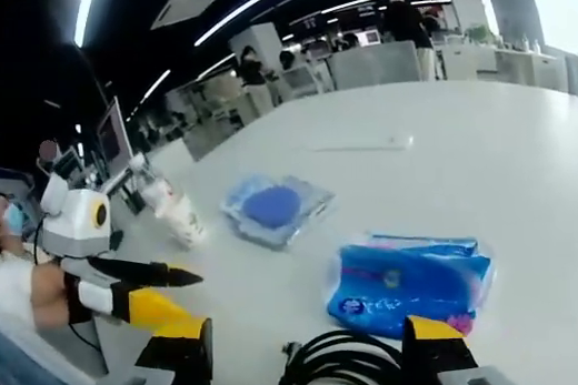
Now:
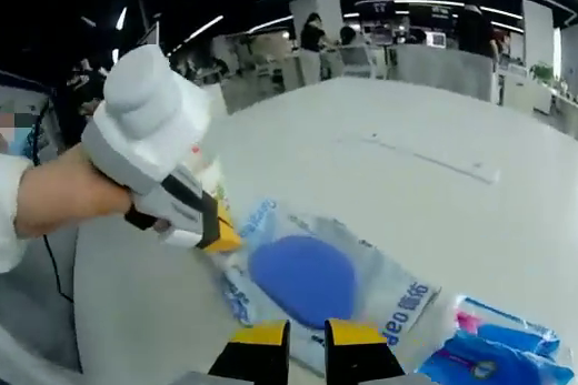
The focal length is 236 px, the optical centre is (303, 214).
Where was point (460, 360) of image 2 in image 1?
[365, 273]
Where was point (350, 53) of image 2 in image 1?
[294, 76]
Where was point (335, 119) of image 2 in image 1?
[277, 143]
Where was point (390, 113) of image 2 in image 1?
[322, 123]
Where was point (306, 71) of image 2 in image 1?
[259, 104]
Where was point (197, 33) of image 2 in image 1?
[149, 93]
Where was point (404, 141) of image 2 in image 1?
[330, 142]
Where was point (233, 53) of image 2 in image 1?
[189, 104]
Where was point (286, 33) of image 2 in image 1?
[233, 72]
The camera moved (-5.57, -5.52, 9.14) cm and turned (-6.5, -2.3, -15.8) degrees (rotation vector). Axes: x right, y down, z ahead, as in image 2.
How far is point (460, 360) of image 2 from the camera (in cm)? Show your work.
In image 1: (365, 273)
Lens distortion: too large to triangulate
Depth ≈ 10.9 cm
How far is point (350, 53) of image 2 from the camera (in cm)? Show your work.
In image 1: (294, 76)
Lens distortion: too large to triangulate
Depth ≈ 235.7 cm
